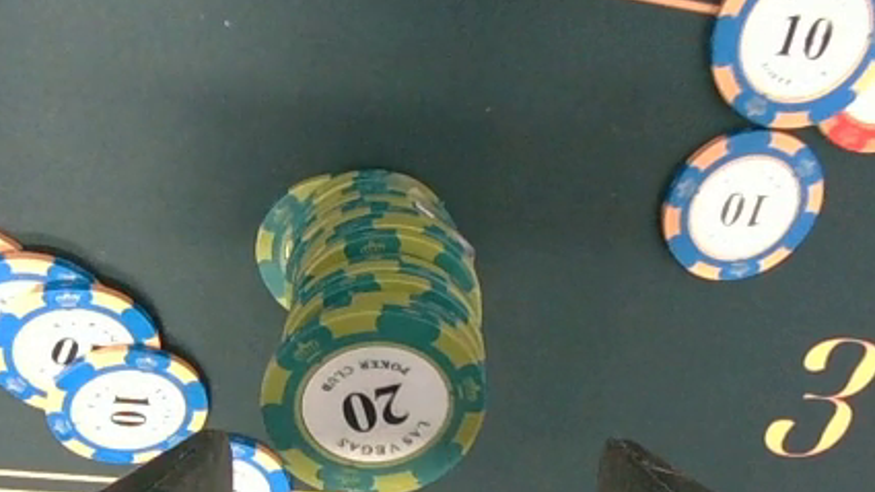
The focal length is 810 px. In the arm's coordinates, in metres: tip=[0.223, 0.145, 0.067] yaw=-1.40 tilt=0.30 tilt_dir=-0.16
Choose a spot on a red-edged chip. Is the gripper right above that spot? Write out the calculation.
Red-edged chip: at (871, 124)
Going straight down, the gripper lands at: (414, 448)
Gap right in the picture: about 0.114 m
Gap up in the picture: about 0.038 m
Picture right, in the arm's axes = (cos(yaw), sin(yaw)) = (cos(-1.40), sin(-1.40)) = (0.170, -0.985)
Picture up, in the arm's axes = (-sin(yaw), cos(yaw)) = (0.985, 0.170)
Move = gap right * picture right + gap up * picture up = 0.114 * (0.170, -0.985) + 0.038 * (0.985, 0.170) = (0.057, -0.106) m
Goal = tip + move = (0.223, 0.145) + (0.057, -0.106) = (0.280, 0.039) m
Distance to move = sqrt(0.057^2 + (-0.106)^2) = 0.120 m
Lined up (within 0.02 m)? 0.120 >= 0.02, so no
